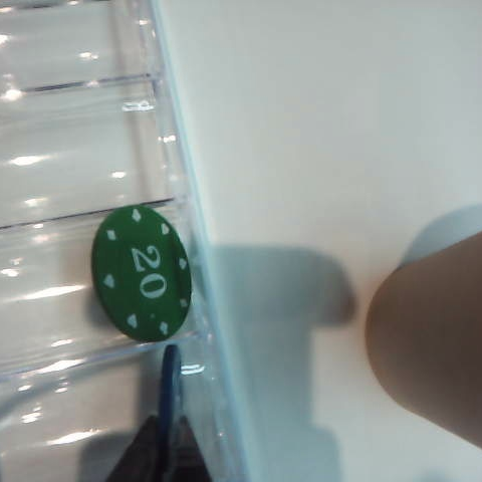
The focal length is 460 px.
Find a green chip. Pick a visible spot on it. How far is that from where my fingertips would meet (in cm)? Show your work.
Where the fingertips would meet: at (166, 417), depth ≈ 9.6 cm
Green chip: at (140, 272), depth ≈ 13.1 cm
Forward = object depth - fingertip depth = 13.1 - 9.6 = 3.5 cm
Right of the fingertips ≈ -1.1 cm
Down from the fingertips ≈ -2.8 cm
Straight-line distance = √(forward² + right² + down²) = √(3.5² + (-1.1)² + (-2.8)²) = 4.6 cm
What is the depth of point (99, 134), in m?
0.158
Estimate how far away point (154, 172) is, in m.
0.158
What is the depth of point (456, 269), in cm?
11.3
